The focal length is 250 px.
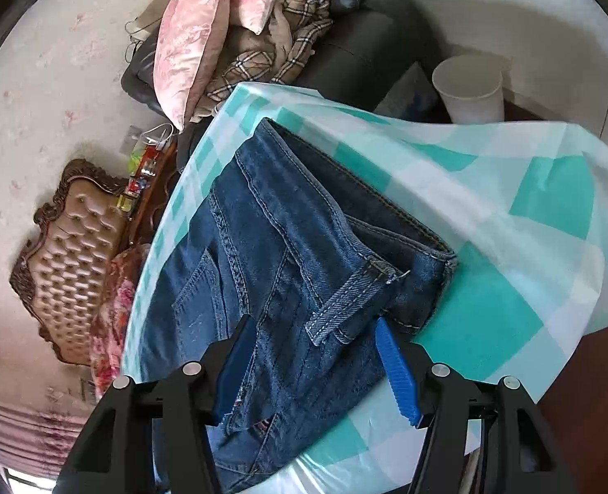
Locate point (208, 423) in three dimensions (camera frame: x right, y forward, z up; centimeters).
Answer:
(-3.0, 6.1, -5.3)

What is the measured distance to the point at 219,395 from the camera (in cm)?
6.7

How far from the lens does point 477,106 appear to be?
51.6 centimetres

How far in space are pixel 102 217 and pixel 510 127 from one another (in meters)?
1.744

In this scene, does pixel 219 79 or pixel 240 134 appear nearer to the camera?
pixel 240 134

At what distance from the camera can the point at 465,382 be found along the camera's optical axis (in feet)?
0.203

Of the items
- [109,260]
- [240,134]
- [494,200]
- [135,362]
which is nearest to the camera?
[494,200]

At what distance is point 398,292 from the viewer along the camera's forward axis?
10.3 cm

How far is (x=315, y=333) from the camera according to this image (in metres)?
0.118

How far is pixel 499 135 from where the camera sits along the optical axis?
155 millimetres

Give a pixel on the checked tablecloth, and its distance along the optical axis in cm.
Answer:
(499, 272), 8.7 cm

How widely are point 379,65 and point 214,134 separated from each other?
0.466m

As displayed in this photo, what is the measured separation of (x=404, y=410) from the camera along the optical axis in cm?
6.7

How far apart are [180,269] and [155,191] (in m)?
0.985

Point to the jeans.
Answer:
[273, 272]

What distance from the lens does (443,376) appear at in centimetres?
6.6

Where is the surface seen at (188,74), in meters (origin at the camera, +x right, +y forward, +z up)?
(-0.283, 0.467, 0.419)

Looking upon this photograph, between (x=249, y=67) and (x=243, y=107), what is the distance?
31.0 cm

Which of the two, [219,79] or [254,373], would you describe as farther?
[219,79]
